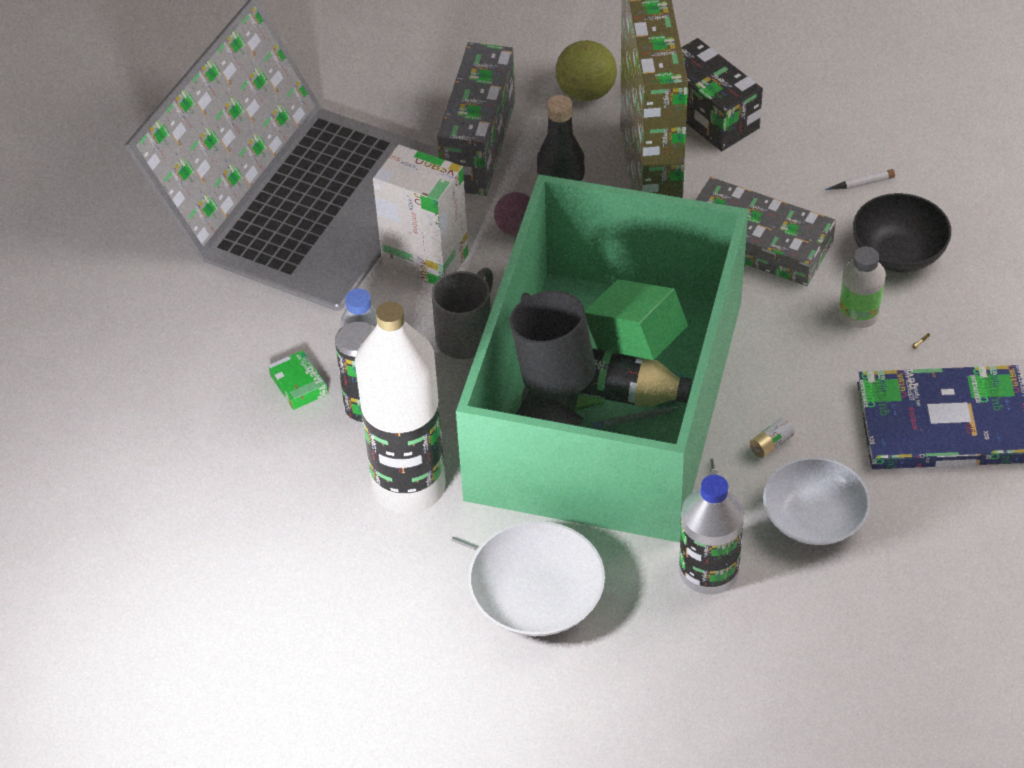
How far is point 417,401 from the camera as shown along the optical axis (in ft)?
8.181

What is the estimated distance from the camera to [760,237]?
2849mm

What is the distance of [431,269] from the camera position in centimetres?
285.0

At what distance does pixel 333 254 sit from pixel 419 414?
450 mm

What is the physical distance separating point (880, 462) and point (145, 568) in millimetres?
869

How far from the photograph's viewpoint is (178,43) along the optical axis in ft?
10.418

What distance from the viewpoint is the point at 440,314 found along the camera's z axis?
274.2 cm

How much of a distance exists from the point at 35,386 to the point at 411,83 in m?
0.695

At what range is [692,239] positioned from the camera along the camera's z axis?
9.046ft

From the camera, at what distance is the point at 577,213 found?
109.21 inches

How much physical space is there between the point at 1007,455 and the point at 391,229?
80.5 centimetres

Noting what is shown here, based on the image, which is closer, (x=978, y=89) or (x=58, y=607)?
(x=58, y=607)

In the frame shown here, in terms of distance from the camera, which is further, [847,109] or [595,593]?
[847,109]

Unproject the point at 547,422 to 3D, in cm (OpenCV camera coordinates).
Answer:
(4.0, 4.3, 250.9)

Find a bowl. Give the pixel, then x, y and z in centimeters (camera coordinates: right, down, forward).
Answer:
[903,231], at (50.4, -19.6, 290.0)

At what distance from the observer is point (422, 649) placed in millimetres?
2526

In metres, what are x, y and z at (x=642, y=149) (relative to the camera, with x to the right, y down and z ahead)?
(0.160, -0.288, 2.765)

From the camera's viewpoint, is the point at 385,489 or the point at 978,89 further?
the point at 978,89
